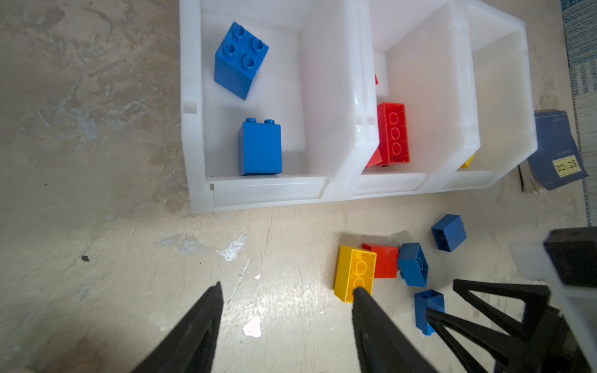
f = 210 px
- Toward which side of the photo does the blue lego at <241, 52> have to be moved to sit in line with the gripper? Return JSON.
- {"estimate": "right"}
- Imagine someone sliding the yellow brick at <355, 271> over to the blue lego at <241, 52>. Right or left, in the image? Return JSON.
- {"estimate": "left"}
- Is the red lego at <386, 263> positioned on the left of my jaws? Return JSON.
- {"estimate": false}
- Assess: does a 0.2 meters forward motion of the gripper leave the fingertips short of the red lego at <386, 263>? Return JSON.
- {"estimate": false}
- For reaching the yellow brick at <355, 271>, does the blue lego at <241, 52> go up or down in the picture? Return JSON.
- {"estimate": "down"}
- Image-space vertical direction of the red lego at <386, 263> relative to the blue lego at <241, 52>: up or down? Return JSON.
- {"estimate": "down"}
